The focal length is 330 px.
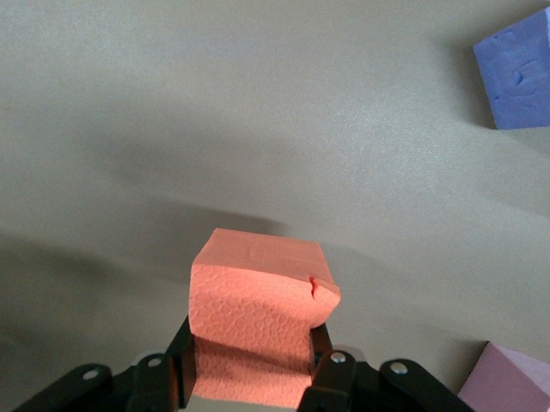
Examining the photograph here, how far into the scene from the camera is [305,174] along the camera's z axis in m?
0.233

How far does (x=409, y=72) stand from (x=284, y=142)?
0.308 ft

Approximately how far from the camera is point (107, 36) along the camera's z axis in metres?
0.219

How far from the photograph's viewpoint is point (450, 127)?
225mm

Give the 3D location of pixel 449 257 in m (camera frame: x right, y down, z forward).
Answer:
(0.127, 0.037, 0.243)

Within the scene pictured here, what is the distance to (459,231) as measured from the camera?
0.783 ft

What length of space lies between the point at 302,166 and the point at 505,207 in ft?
0.485

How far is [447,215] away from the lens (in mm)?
236

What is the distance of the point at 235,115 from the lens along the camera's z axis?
226 mm

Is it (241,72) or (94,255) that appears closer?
(241,72)

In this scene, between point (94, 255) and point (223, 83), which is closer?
point (223, 83)

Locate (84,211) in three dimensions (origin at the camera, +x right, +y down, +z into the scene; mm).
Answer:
(-141, 3, 243)

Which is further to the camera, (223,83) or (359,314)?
(359,314)

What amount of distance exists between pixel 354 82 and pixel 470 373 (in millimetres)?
241

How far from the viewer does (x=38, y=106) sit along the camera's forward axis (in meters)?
0.229

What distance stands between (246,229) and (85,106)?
0.141 metres

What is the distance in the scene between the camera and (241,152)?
23.1 cm

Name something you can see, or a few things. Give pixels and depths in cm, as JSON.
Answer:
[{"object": "purple block", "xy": [517, 77], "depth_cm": 18.7}]
